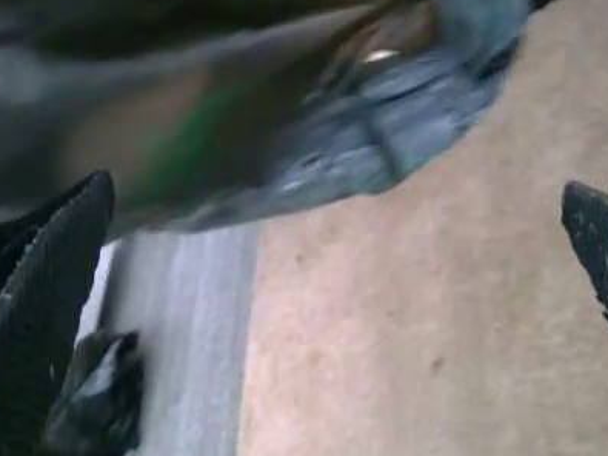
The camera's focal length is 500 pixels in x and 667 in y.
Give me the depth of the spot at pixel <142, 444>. ~1040 millimetres.
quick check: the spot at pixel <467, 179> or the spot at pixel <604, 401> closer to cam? The spot at pixel <604, 401>.
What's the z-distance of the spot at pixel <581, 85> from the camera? ~561 millimetres.
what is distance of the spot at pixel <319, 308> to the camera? ~771 millimetres.
